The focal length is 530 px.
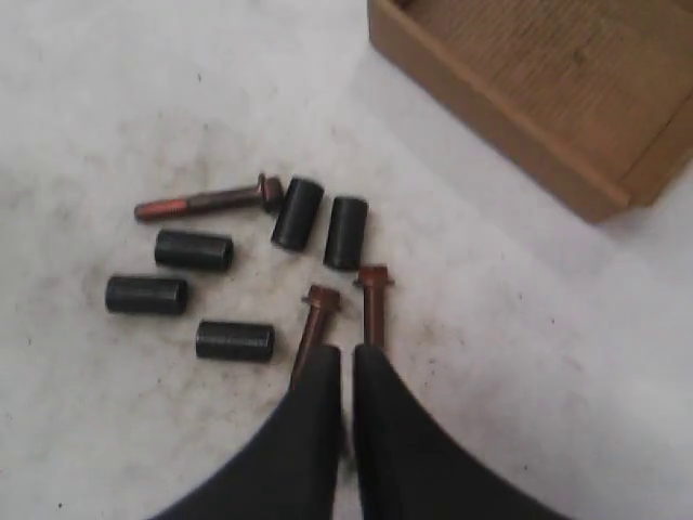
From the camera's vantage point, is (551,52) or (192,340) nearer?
(192,340)

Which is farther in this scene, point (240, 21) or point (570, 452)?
point (240, 21)

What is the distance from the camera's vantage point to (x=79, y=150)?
0.278 meters

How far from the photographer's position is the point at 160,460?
0.248 metres

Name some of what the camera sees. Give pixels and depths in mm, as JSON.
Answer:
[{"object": "loose sleeves", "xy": [193, 249], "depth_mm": 253}]

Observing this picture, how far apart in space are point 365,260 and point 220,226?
0.248 ft

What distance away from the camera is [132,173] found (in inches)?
10.85

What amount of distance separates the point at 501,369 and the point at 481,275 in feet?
0.150

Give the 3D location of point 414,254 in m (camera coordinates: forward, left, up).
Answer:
(0.266, -0.034, -0.009)

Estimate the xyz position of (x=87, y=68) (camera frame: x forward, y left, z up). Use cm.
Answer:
(28.7, 13.9, 9.0)

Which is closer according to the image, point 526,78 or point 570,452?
point 570,452

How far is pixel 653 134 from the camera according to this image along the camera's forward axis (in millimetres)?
275

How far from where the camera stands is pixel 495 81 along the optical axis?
0.924 ft

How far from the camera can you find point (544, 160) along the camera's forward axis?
24.8 cm

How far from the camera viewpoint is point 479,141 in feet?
0.908

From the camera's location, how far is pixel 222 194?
0.263 m

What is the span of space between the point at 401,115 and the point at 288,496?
0.239m

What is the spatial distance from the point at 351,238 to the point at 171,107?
0.121 m
